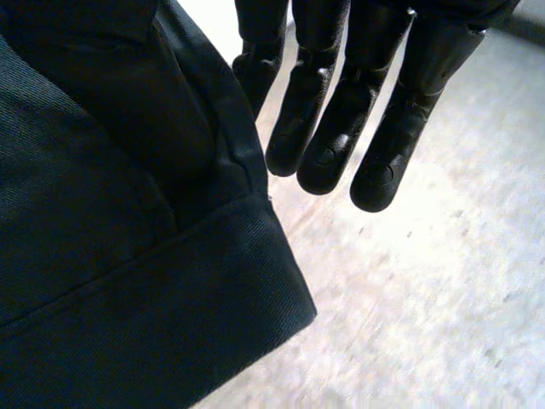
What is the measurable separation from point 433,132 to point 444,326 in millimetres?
558

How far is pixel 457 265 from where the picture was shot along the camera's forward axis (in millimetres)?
790

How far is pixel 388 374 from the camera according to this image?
674mm

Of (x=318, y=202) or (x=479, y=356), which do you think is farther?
(x=318, y=202)

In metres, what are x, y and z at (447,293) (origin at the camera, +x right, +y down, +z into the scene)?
(0.403, 0.208, 0.755)

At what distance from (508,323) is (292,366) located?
0.48 m

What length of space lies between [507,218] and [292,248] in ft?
1.83

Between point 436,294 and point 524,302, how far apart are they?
0.19 meters

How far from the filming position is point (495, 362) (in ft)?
2.23

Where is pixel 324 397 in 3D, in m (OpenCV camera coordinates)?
(0.110, 0.389, 0.662)

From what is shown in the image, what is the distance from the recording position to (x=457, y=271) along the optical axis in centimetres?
78.2

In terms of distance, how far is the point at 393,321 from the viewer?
0.73 meters

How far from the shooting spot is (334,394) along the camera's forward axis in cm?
66.4

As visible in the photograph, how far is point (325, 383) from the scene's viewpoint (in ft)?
2.21

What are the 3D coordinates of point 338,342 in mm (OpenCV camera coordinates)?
(147, 300, 711)

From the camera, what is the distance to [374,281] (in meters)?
0.77

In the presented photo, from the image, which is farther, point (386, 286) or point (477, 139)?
point (477, 139)

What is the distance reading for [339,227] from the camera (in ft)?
2.73

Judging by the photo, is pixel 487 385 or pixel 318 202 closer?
pixel 487 385

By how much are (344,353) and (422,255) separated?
0.30 metres

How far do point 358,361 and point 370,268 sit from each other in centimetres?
20.6
